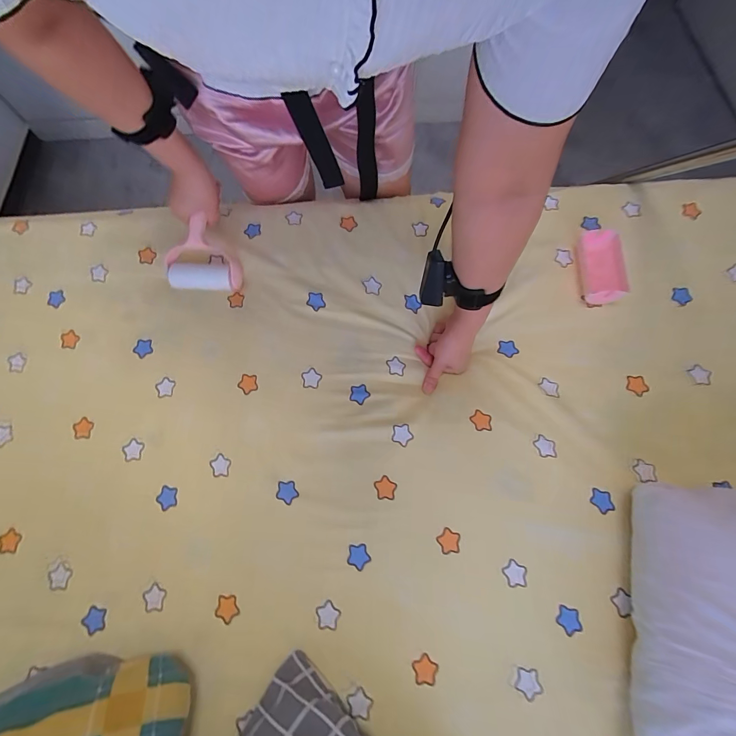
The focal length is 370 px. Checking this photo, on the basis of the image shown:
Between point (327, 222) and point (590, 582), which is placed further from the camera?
point (327, 222)

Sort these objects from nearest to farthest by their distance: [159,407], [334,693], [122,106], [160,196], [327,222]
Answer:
[122,106] → [334,693] → [159,407] → [327,222] → [160,196]

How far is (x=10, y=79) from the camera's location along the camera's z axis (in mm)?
1102

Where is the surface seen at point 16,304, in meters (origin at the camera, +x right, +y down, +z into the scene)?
(-0.583, -0.106, 0.616)

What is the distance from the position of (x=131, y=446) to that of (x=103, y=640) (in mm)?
240

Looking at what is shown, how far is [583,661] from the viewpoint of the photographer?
1.451ft

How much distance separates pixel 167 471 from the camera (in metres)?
0.531

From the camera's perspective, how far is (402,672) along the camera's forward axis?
1.479ft

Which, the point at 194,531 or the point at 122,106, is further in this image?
the point at 194,531

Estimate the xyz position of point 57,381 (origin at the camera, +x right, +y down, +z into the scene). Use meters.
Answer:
(-0.483, 0.021, 0.577)

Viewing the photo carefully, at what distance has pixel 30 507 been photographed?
0.519 metres

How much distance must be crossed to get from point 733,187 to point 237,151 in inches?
32.75

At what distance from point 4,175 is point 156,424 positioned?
148.7 cm

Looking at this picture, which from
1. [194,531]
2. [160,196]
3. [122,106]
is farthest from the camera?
[160,196]

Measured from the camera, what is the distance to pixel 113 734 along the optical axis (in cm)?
35.3

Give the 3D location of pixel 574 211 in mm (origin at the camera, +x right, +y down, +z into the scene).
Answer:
(390, -297, 700)

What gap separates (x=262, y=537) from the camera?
1.651ft

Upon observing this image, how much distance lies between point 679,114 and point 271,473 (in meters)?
1.829

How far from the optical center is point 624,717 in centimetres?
41.0

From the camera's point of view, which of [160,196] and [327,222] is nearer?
[327,222]

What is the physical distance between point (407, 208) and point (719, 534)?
62.7 centimetres

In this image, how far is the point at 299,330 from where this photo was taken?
1.947ft

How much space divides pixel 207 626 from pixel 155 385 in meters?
0.339
